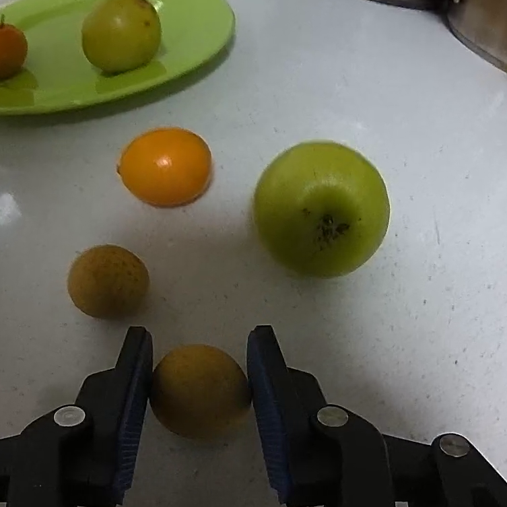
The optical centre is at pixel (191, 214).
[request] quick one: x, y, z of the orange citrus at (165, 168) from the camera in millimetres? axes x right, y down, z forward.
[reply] (-13, -22, 161)
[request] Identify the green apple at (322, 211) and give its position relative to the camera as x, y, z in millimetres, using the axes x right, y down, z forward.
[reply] (39, -4, 129)
